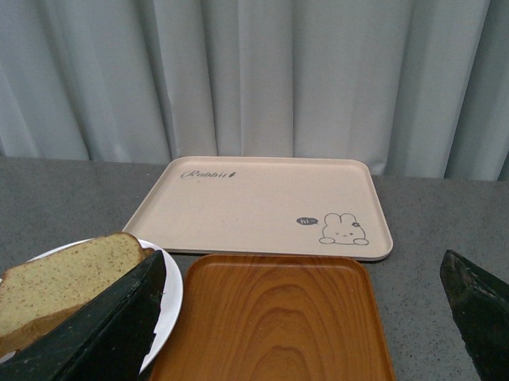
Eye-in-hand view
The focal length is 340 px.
Question: Please state the horizontal and vertical adjustment that aligns the gripper's axis with the plate at [172, 293]. (in m)
Answer: 0.112 meters left / 0.210 meters down

Question: Is the gripper currently to the right of the slice at [42, 290], so that it must move left? Write 1 for yes and 0 for no.
Answer: 1

Question: The slice at [42, 290] - up or down from the tool axis in the wrist image?
Answer: down

Question: Approach-axis distance from fingertips to the wooden tray at [279, 317], please. (in m)
Answer: 0.164 meters

